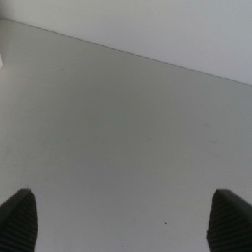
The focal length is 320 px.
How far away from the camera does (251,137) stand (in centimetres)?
55.7

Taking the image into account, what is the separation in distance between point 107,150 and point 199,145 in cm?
15.7

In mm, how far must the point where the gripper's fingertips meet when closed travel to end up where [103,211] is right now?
363

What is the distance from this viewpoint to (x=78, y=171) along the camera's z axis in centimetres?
51.5

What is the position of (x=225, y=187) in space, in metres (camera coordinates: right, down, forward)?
(0.150, 0.092, 0.491)

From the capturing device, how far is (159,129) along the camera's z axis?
1.886 feet

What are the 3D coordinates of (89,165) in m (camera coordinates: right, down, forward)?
(-0.061, 0.066, 0.523)

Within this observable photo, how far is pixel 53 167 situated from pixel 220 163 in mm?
272

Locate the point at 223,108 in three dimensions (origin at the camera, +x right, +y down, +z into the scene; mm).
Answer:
(182, -32, 607)

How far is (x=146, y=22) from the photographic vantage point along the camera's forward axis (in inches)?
26.01

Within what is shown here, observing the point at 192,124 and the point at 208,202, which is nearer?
the point at 208,202

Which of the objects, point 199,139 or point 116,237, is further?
point 199,139

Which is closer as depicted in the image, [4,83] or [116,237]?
[116,237]

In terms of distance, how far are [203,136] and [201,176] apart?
85 mm

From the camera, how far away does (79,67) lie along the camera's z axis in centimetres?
70.4

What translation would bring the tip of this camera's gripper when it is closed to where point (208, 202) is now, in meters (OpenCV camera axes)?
(0.121, 0.081, 0.354)

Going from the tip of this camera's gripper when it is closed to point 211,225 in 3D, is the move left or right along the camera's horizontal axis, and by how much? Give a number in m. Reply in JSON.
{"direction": "right", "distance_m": 0.032}

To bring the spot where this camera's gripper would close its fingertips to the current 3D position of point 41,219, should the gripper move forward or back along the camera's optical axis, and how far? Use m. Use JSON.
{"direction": "forward", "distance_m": 0.339}

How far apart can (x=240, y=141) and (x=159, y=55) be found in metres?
0.268

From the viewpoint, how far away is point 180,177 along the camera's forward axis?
0.505 metres

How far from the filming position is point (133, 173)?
0.511 m

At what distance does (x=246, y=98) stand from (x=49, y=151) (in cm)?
38.4

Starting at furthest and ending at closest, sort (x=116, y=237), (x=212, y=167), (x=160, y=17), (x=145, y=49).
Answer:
(x=145, y=49) → (x=160, y=17) → (x=212, y=167) → (x=116, y=237)

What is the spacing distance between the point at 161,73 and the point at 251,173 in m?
0.282

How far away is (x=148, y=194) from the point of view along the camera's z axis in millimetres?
485

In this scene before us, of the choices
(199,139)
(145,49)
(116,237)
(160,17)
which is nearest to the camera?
(116,237)

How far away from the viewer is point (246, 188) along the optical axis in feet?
1.600
